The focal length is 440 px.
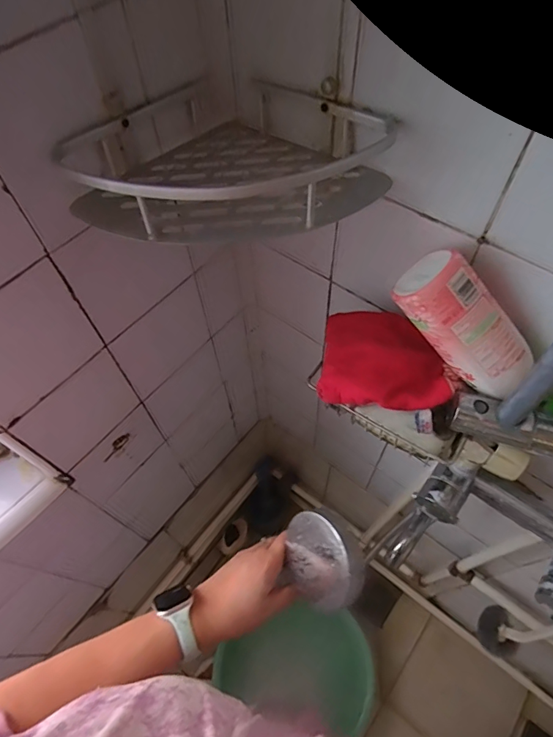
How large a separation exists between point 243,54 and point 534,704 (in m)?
1.650

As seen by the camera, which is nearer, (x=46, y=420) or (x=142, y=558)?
(x=46, y=420)

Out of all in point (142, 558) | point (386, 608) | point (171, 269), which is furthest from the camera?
point (386, 608)

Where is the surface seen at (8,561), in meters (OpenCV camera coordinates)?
(-0.380, 0.274, 0.627)

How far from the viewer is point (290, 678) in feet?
3.914

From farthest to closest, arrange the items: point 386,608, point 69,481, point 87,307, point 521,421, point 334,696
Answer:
point 386,608 > point 334,696 > point 69,481 > point 87,307 > point 521,421

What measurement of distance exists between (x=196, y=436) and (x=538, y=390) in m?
0.679

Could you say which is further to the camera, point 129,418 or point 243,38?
point 129,418

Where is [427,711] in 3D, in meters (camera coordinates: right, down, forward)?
(0.423, 0.963, 1.245)

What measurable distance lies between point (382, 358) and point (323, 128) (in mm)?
230

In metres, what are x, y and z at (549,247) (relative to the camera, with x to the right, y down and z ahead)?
(0.224, -0.099, 0.364)

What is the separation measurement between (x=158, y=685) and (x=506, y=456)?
36.4 cm

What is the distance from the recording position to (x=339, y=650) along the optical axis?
1.209m

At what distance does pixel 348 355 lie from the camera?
466 millimetres

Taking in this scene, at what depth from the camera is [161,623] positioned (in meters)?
0.438

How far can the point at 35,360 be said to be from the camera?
0.480 meters

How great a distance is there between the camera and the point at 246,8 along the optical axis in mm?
404

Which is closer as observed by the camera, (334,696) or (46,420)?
(46,420)

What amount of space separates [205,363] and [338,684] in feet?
3.249

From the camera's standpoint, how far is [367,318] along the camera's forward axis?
0.492 meters

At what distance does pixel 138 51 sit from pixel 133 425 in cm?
49.1

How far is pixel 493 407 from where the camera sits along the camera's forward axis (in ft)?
1.361

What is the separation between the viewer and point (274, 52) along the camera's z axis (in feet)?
1.380
